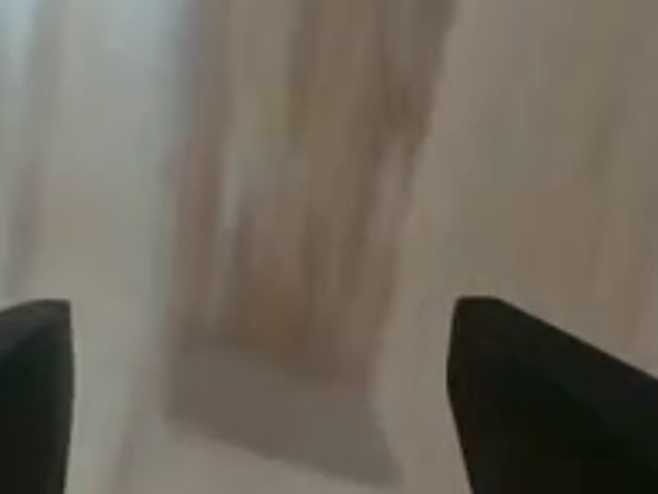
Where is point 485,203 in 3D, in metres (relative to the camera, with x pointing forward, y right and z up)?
(0.148, 0.020, 0.006)

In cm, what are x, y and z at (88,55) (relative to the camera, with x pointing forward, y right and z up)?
(13.7, -3.1, 2.5)

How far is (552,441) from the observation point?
88 millimetres

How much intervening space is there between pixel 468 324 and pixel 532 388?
0.02 metres

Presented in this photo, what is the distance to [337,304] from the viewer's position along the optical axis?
0.15 meters

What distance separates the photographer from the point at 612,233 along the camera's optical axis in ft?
0.49

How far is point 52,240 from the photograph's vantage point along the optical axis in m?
0.14

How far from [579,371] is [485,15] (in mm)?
64

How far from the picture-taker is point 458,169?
0.15m

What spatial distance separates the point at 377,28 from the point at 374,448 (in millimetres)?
57

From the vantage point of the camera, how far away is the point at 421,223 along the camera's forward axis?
0.15 metres

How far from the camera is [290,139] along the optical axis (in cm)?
14.3

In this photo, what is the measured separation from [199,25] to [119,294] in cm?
3.8

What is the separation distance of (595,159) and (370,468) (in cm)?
5.2

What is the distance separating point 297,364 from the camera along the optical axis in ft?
0.49

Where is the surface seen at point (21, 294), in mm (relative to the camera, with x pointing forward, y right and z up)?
(144, -42, -6)

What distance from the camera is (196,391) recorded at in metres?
0.15
